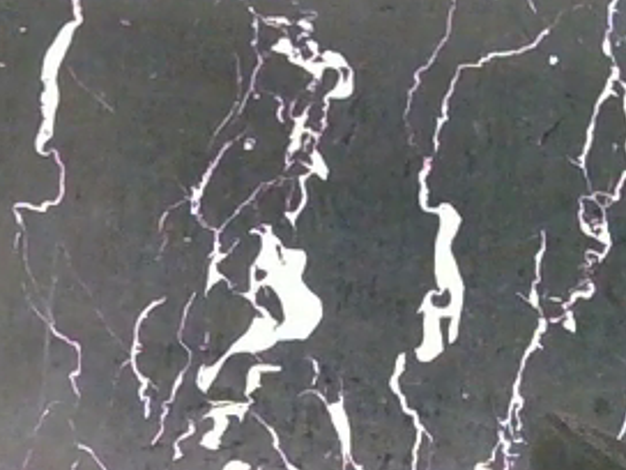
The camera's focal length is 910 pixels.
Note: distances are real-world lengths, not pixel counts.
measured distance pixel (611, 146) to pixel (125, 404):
18 centimeters
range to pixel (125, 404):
30 centimeters
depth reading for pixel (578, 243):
30 centimeters
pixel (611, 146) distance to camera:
31 centimeters
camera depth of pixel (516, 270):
30 centimeters
